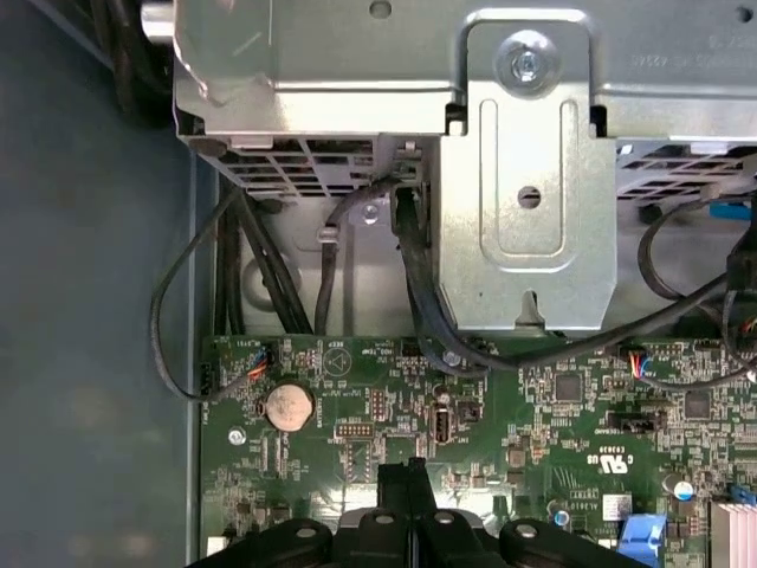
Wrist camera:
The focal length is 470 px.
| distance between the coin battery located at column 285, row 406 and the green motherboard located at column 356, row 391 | 1.2 inches. |
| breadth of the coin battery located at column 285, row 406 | 0.8 inches. |
